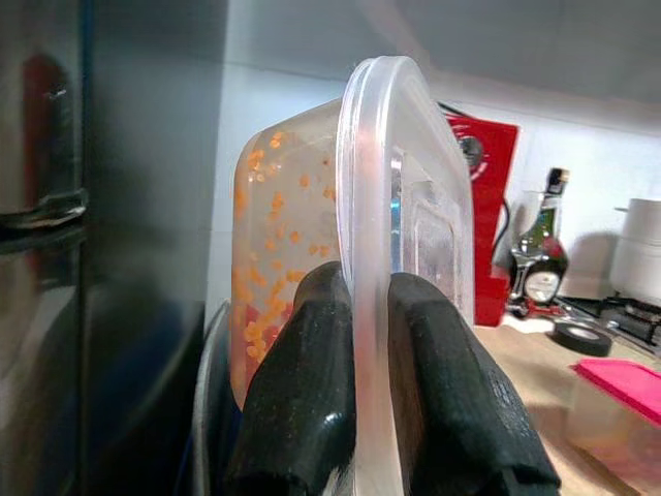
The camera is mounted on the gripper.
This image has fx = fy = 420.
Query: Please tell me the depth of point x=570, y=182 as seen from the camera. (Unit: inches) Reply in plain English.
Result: Measured from the camera, point x=570, y=182 is 29 in away.
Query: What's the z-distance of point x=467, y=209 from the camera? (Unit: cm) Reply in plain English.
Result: From where the picture was taken, point x=467, y=209 is about 23 cm away.
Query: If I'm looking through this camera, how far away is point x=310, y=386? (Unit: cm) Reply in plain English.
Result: Point x=310, y=386 has a depth from the camera of 6 cm.
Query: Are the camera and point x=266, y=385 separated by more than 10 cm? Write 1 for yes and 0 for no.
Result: 0
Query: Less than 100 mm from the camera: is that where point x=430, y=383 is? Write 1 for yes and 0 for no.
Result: 1
